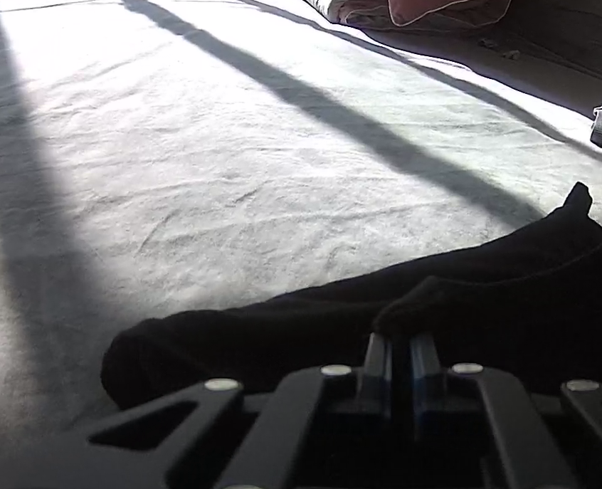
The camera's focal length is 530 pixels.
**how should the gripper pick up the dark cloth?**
Pinch a raised fold of the fabric between the fingertips and lift slowly so it doesn't slip or drag.

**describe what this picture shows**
A gripper is over a dark piece of fabric lying on a pale, wrinkled cloth surface crossed by sunlight and shadow bands.

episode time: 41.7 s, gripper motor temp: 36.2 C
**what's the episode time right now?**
The episode time is 41.7 s.

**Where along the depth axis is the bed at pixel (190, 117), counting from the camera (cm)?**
50.5

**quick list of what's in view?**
gripper, dark cloth, pale sheet-like surface, reddish fabric at the top

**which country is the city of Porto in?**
Portugal

